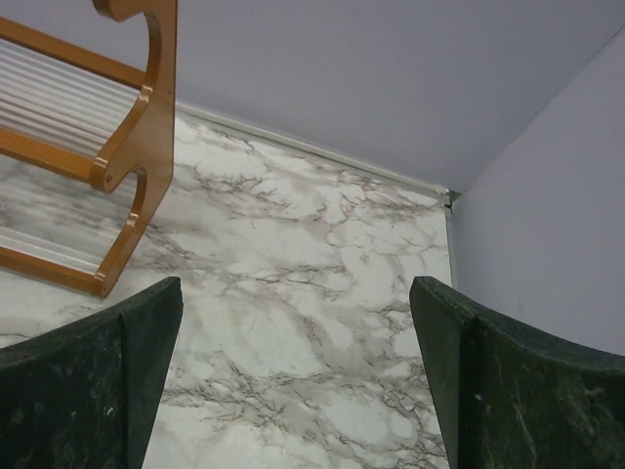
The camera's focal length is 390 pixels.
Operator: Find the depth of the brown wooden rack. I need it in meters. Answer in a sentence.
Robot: The picture puts the brown wooden rack at a depth of 0.364 m.
